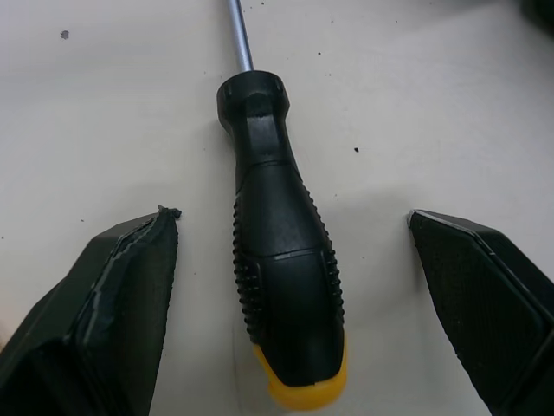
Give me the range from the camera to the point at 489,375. 0.067 metres
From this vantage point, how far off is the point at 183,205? 0.109 metres
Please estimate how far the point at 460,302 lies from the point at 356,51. 0.089 metres
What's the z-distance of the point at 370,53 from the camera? 0.119 metres
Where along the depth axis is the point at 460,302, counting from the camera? 0.076 metres
